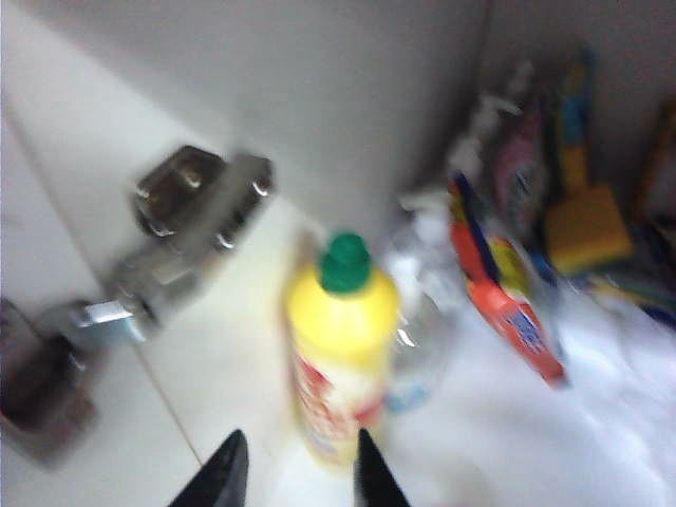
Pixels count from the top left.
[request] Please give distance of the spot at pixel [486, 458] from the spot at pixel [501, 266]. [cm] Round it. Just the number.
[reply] 16
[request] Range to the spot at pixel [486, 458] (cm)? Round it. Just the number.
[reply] 38
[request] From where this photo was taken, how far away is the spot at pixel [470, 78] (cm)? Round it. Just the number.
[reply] 56
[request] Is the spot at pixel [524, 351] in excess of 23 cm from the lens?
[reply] yes
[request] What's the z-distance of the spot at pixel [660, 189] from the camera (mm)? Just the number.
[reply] 525
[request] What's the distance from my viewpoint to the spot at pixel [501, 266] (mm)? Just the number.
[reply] 354
